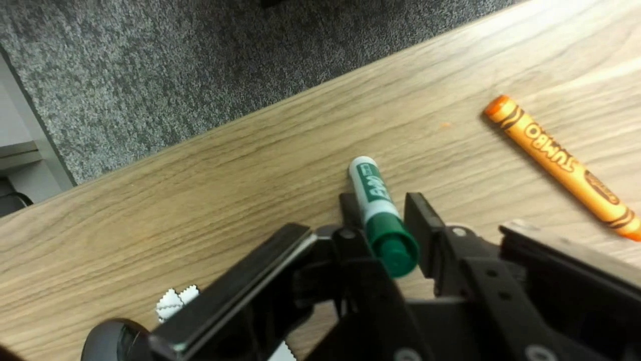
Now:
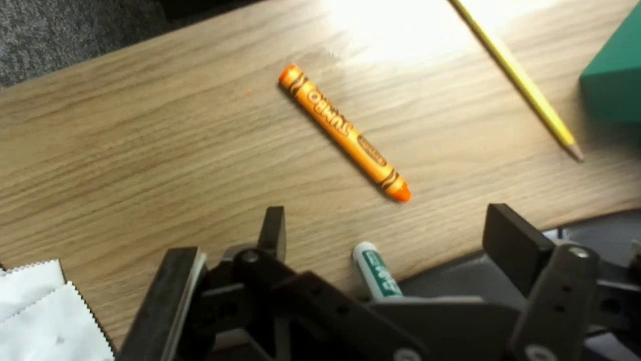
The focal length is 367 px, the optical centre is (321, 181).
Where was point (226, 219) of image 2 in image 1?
hidden
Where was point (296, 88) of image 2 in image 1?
[510, 123]
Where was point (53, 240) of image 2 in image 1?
hidden
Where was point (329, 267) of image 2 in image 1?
hidden
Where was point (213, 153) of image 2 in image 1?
[403, 191]
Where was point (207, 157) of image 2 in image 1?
[397, 195]
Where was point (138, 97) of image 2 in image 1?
[325, 137]
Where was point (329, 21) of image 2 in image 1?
[548, 37]
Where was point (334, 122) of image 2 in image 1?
[556, 158]
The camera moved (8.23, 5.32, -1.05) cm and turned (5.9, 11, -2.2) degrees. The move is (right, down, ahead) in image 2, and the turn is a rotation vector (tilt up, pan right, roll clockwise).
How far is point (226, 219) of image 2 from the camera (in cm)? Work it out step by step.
Same point in image 1: hidden, so can't triangulate
Depth by eye ≈ 26.6 cm
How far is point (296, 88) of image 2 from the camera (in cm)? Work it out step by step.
Same point in image 1: (510, 123)
Lens distortion: small
Corrected for the turn = (510, 123) rotated by (-5.9, -11, 2.2) degrees = (428, 170)
Parallax in x = 428 − 296 = 132 px
Pixels from centre = 428 − 321 = 107 px
Depth = (focal length × move right − pixels from centre × move ahead) / parallax = (367 × 8.23 − 107 × (-1.05)) / 132 = (3020.41 − (-112.35)) / 132 = 3132.76 / 132 = 23.7 cm
